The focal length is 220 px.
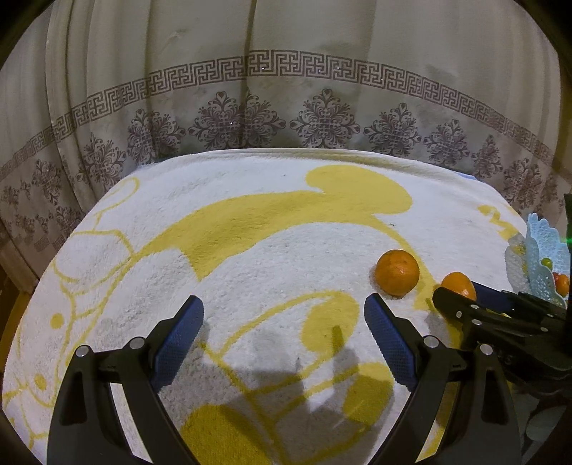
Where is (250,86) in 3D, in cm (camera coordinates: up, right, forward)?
(26.0, -5.7, 31.5)

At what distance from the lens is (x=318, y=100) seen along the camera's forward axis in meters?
0.354

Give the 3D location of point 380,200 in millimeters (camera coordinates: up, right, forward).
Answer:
(46, 126, 266)

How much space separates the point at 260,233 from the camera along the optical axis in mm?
215

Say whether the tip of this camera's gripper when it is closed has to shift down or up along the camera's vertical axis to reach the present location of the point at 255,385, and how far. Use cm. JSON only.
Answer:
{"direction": "down", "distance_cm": 6.1}

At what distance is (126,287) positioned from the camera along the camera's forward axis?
158mm

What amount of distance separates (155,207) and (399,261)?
27.0 cm

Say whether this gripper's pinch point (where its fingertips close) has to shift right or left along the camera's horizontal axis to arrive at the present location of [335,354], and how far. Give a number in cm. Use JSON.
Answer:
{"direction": "right", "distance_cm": 3.7}

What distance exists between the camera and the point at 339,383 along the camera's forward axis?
0.388 ft

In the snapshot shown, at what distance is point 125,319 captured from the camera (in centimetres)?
13.7

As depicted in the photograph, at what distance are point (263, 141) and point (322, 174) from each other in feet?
0.543

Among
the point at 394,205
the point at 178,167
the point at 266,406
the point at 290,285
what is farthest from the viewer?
the point at 178,167

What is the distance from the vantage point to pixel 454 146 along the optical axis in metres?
0.376

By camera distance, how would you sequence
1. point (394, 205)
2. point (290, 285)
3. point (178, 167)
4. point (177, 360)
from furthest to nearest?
point (178, 167) → point (394, 205) → point (290, 285) → point (177, 360)

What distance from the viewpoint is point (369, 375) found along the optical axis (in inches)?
4.76

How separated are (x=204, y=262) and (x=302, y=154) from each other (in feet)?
0.827

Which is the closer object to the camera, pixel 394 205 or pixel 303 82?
pixel 394 205

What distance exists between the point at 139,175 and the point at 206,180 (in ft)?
0.481

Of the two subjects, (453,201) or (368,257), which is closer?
(368,257)

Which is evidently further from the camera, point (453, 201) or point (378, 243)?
point (453, 201)

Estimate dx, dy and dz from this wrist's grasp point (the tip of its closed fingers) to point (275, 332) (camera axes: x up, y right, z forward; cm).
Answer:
(-3.4, -0.5, 1.6)

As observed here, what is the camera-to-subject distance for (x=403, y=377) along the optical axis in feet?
0.206

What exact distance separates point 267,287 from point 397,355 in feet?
0.387

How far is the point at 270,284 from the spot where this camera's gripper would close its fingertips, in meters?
0.047

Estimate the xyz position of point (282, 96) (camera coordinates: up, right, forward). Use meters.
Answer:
(0.249, -0.002, 0.336)

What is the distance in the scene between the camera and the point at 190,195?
0.256m

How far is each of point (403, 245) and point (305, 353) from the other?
150mm
